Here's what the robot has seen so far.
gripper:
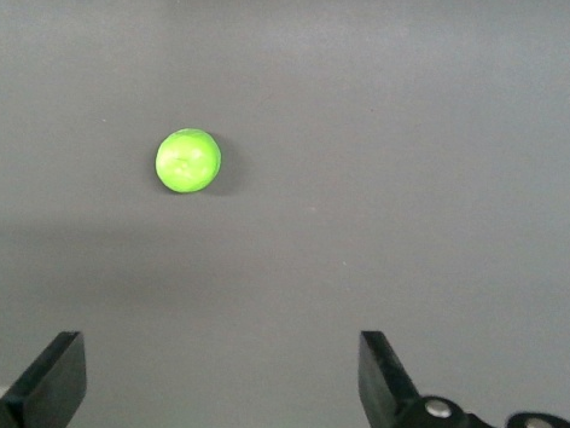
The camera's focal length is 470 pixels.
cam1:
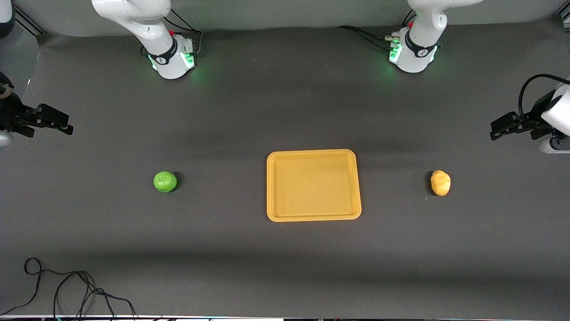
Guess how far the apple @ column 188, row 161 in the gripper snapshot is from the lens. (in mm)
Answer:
~530 mm
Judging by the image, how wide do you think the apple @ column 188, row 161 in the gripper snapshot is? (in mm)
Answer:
~80 mm
